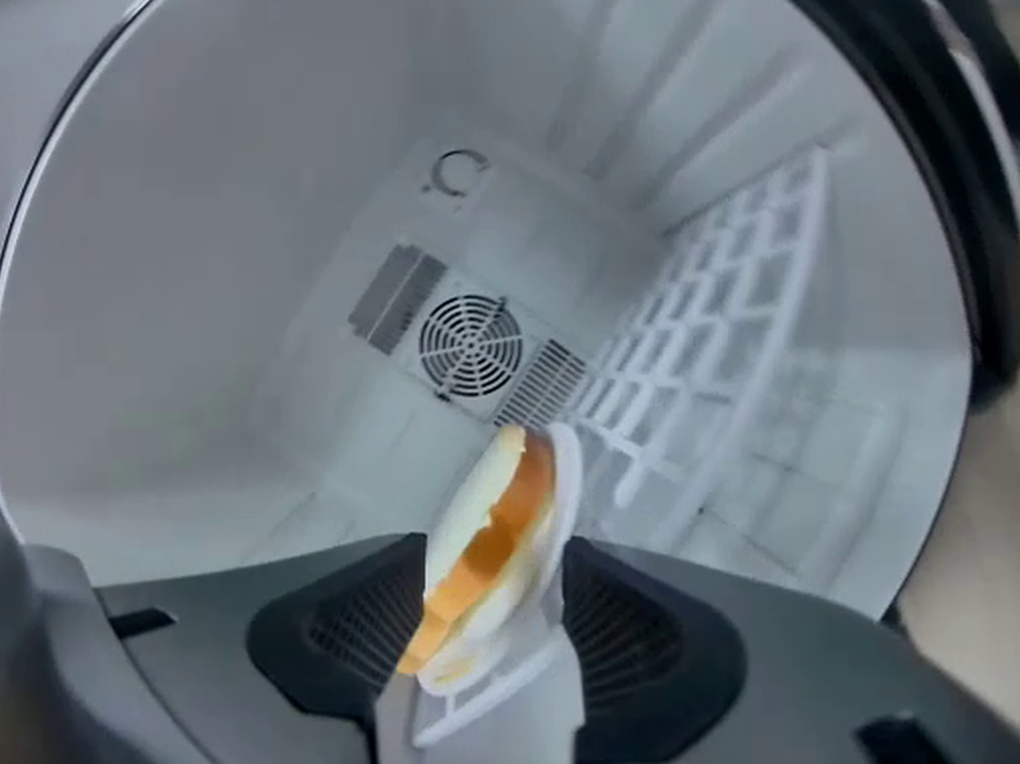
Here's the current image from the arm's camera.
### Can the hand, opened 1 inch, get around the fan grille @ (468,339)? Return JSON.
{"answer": false}

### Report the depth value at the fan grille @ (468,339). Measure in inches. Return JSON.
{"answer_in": 9.1}

